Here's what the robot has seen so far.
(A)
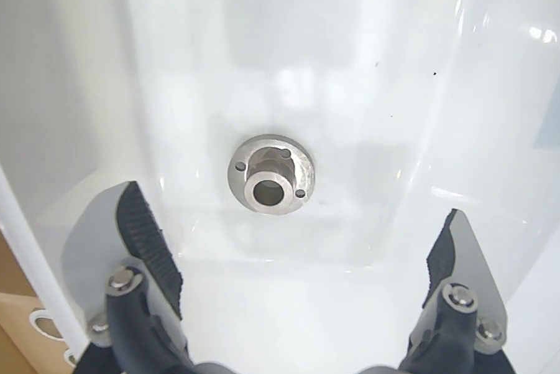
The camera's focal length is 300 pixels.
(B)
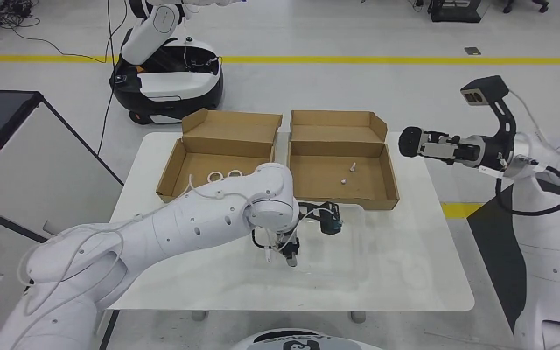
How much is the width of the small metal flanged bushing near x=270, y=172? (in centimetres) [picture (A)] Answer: 5.5cm
